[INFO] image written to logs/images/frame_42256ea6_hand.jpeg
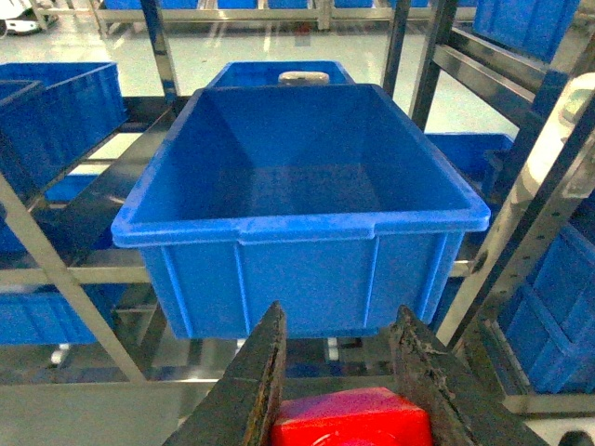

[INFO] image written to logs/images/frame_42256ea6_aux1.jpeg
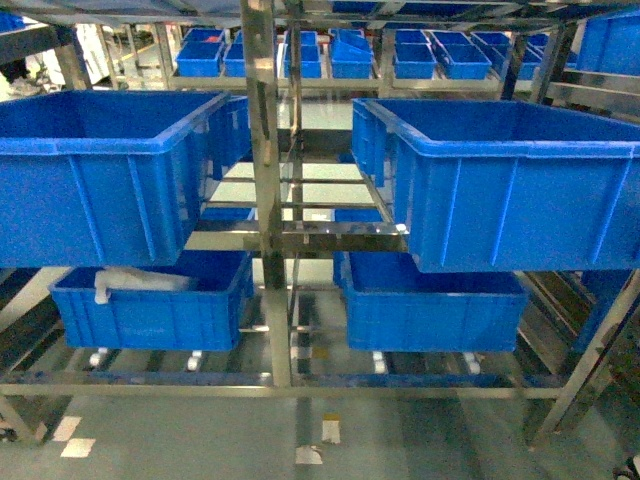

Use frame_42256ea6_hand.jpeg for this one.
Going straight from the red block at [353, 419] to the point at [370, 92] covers 0.75 metres.
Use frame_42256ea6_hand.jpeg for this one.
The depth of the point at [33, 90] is 0.69 metres.
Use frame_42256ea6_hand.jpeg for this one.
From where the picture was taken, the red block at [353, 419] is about 0.07 metres away.
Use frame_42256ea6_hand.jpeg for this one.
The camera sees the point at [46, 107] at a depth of 0.75 metres.
